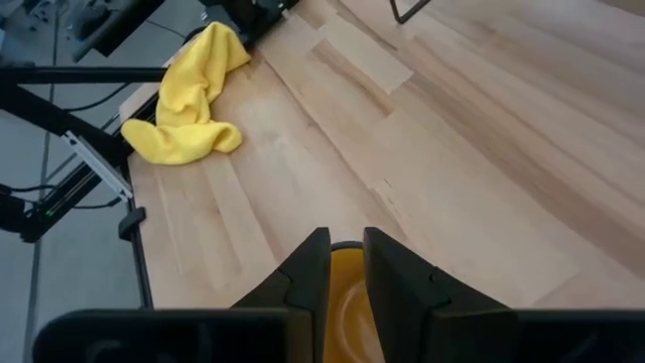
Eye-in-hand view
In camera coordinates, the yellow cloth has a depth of 54 cm.
